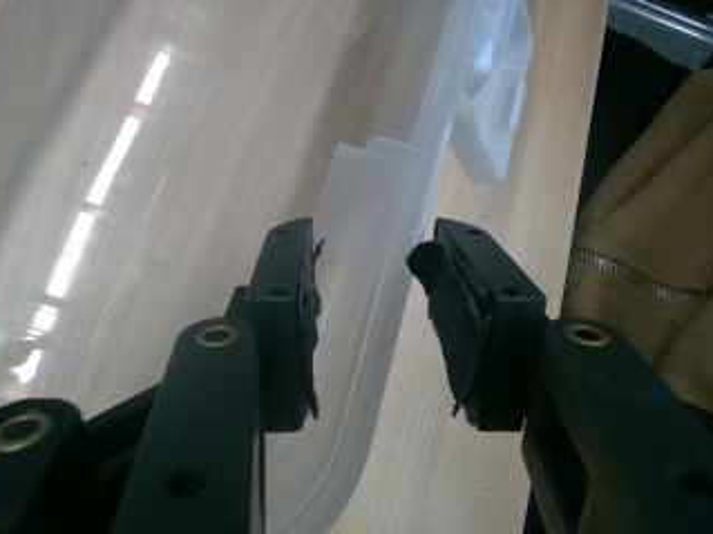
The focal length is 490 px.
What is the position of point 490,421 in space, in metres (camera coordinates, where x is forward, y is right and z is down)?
(0.082, 0.022, 0.026)

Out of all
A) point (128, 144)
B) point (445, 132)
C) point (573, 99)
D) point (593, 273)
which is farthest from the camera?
point (593, 273)

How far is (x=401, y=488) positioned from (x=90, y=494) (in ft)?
0.502

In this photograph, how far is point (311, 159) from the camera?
21.7cm

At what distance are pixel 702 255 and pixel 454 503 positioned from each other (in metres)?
0.190

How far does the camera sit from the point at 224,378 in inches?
2.53

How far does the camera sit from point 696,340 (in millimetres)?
222

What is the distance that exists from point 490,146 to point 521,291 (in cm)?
9.9

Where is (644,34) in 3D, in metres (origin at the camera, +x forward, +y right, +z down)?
(1.142, 0.669, -0.541)

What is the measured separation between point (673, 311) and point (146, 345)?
26.1 cm

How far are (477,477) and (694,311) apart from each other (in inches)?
5.94

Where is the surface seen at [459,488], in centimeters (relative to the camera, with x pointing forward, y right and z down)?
(19.6, 4.1, 8.9)

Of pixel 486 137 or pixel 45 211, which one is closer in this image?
pixel 486 137

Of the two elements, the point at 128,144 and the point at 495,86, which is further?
the point at 128,144

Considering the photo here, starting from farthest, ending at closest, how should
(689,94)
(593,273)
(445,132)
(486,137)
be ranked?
1. (689,94)
2. (593,273)
3. (486,137)
4. (445,132)

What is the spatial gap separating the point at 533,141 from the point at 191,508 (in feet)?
0.776

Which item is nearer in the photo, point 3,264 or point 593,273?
point 3,264

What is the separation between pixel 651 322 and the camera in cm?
26.3

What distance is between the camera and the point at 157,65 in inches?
8.38

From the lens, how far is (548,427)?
7.3 centimetres

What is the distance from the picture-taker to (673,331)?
0.258 meters

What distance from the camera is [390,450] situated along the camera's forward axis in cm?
19.4

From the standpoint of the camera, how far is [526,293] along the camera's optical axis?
0.077 metres
